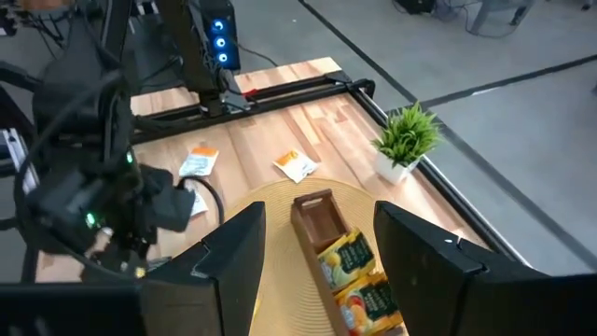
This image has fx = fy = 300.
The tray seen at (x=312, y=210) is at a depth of 54 cm.
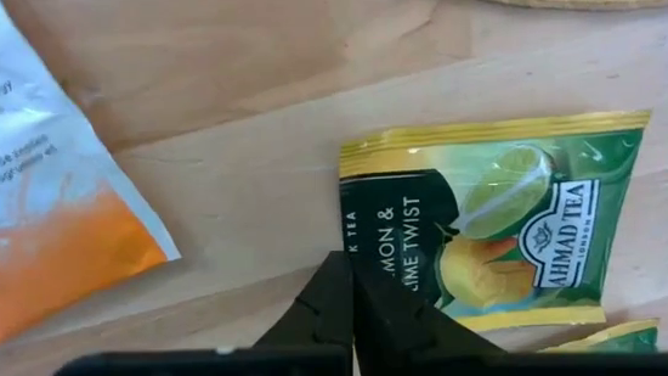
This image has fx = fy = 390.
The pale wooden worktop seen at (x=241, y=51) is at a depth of 8 cm.
